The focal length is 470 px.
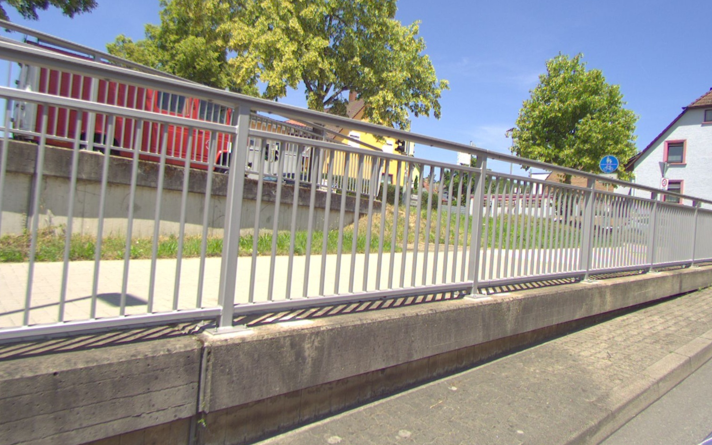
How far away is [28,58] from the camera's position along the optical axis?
6.27ft

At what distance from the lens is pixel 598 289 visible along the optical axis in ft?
18.5

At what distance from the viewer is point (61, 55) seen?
1.97 metres

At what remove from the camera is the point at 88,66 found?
81.6 inches

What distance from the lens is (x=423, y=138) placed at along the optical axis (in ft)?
12.0

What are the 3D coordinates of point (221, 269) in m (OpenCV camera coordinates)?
(-1.52, 0.52, 5.24)

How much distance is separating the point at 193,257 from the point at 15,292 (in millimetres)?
2607

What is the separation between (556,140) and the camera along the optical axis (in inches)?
895

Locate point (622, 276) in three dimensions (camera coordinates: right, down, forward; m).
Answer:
(3.51, 0.69, 6.34)

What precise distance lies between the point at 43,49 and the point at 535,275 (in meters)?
5.49

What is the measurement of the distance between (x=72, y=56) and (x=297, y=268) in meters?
3.93

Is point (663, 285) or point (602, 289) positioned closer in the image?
point (602, 289)

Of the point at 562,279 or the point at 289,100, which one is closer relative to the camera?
the point at 289,100

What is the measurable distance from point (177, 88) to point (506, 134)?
896 inches

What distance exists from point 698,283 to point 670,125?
106ft

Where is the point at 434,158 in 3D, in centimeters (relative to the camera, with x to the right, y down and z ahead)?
(63, -49, 377)

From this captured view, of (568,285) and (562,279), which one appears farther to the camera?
(562,279)

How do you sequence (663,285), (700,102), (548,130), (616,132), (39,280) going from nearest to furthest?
(39,280), (663,285), (616,132), (548,130), (700,102)

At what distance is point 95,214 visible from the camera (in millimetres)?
5958

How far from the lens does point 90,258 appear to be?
5298 mm

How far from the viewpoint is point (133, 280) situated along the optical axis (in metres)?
4.28

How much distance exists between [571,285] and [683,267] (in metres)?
4.71

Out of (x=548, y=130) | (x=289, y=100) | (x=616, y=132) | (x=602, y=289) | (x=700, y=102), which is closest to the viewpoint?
(x=289, y=100)
